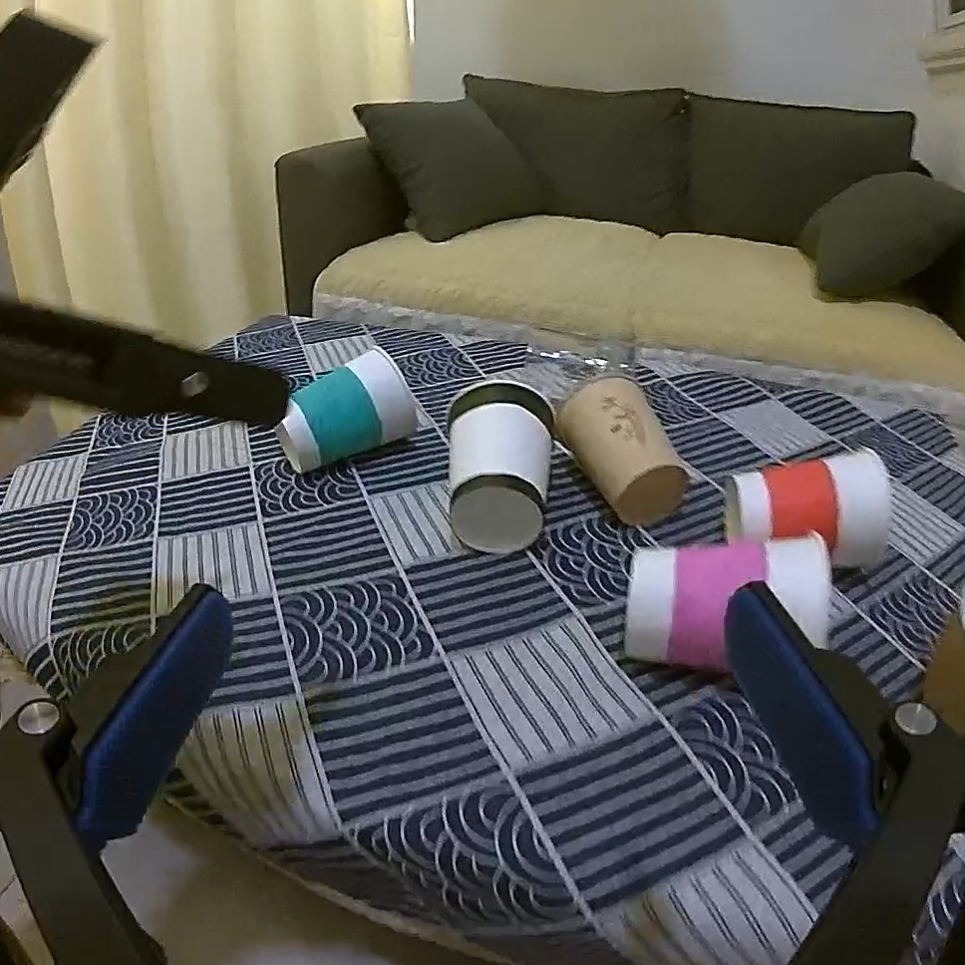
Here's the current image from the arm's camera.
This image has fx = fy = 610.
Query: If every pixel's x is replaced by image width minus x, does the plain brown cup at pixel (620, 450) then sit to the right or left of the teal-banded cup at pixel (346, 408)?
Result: Left.
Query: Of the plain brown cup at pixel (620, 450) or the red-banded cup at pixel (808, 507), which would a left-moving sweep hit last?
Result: The plain brown cup.
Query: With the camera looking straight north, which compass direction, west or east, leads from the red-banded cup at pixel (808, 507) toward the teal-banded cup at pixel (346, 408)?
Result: West.
